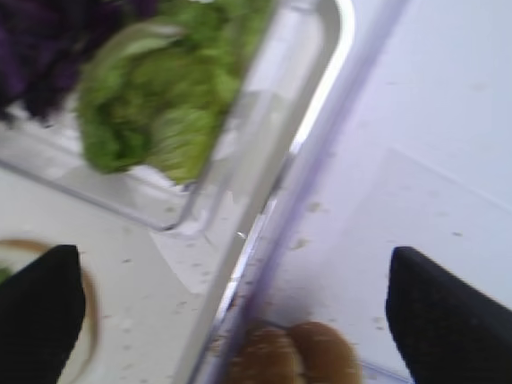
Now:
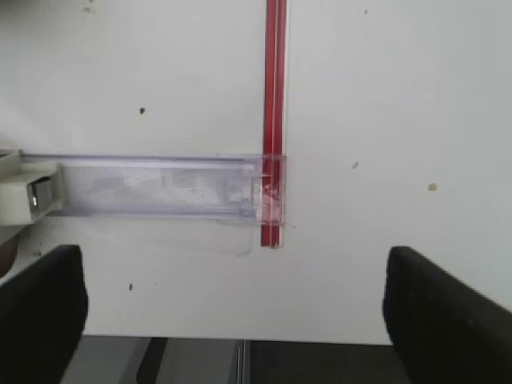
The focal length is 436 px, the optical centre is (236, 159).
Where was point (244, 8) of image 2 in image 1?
out of view
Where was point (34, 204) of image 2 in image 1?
out of view
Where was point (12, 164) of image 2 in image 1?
out of view
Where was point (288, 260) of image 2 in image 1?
out of view
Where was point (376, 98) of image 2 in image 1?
out of view
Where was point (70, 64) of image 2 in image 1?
out of view
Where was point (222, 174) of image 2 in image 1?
out of view
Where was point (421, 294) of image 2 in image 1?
on the gripper
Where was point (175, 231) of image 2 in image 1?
out of view
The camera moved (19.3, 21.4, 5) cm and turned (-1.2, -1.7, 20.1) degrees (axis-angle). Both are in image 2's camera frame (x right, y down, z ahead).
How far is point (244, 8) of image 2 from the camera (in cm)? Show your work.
Match in image 1: out of view, so can't triangulate
Depth by eye ≈ 21.9 cm
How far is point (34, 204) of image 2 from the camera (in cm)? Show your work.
Match in image 1: out of view, so can't triangulate
Depth by eye ≈ 20.1 cm
